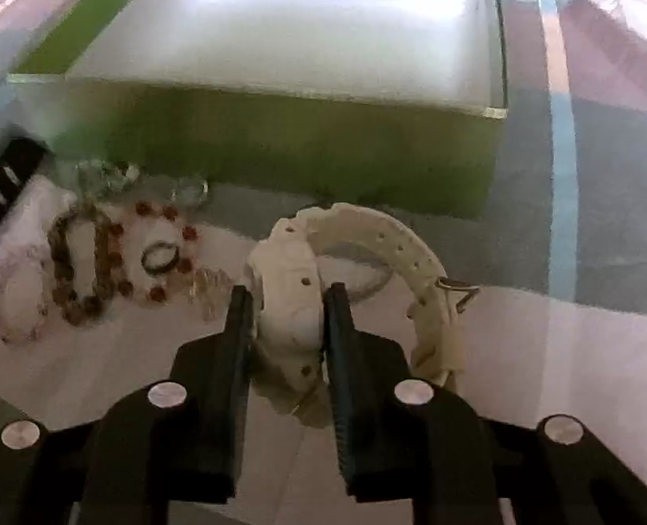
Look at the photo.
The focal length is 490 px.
Operator: At what distance from the camera does the point at x=384, y=21 appear? Roughly is fine. Write numbers in words.
Robot: thirteen inches
Operator: At what distance from the camera does the point at x=351, y=37 appear? Roughly is fine. Write numbers in words.
Robot: thirteen inches
Operator: At what distance from the camera does the point at x=72, y=157 appear? Roughly is fine. Write numbers in words.
Robot: eleven inches
Operator: At what distance from the camera does the point at x=340, y=318 appear? Roughly is fine. Write numbers in words.
Robot: four inches
Operator: At what distance from the camera does the point at x=644, y=7 appear? Roughly is fine. Write numbers in words.
Robot: thirteen inches
Operator: At what distance from the camera does the point at x=549, y=137 appear? Roughly is fine. Write numbers in words.
Robot: eleven inches
Operator: At what distance from the camera does the point at x=334, y=50 appear? Roughly is fine. Write numbers in words.
Robot: thirteen inches
